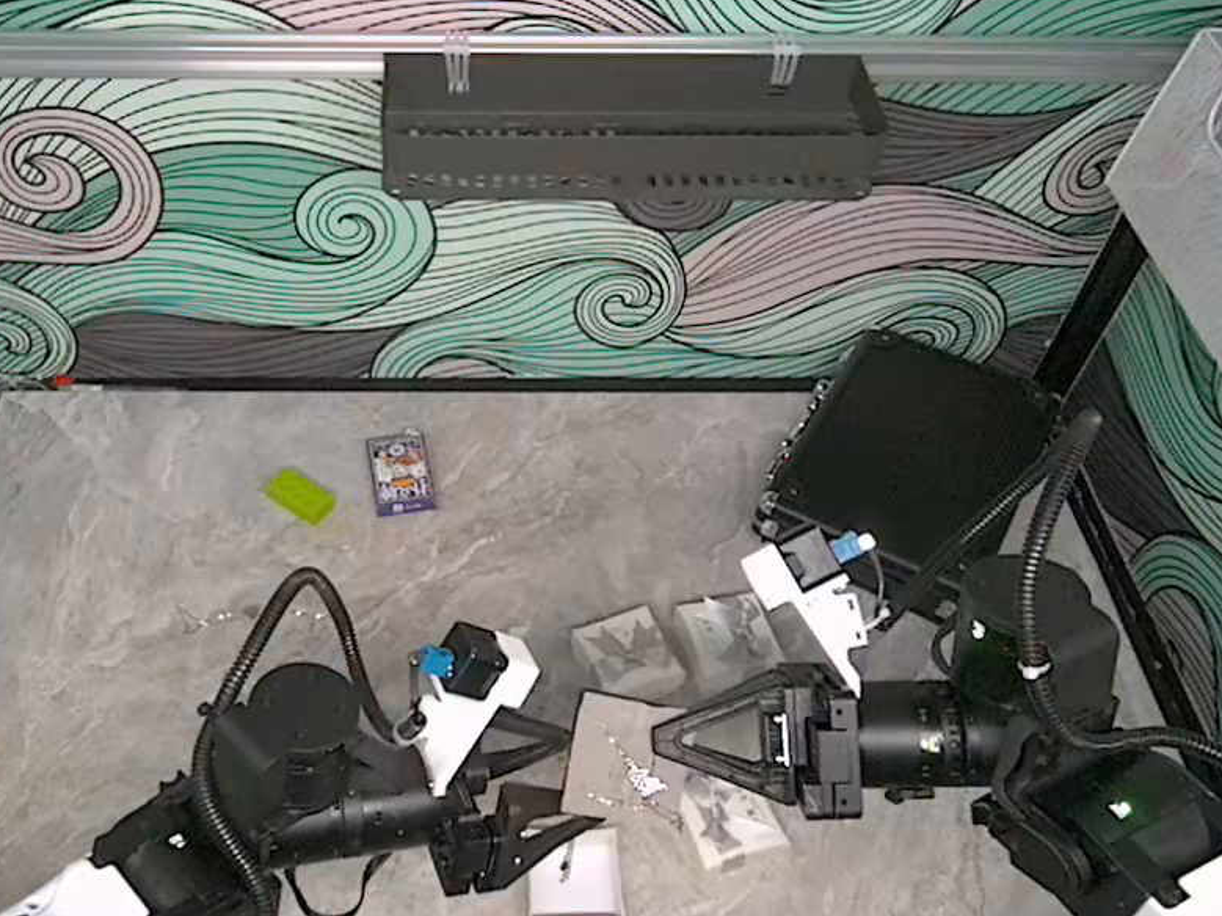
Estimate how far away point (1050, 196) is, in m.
1.104
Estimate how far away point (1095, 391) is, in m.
1.202
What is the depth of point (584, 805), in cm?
61.9
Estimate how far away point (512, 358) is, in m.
1.273
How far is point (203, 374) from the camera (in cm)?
125.8
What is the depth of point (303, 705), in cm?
57.9
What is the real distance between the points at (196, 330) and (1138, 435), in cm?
97.2
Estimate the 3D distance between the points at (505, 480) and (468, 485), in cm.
3.9
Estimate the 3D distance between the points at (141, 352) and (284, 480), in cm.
24.2
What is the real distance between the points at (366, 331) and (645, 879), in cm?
62.6
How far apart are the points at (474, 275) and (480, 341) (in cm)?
8.8
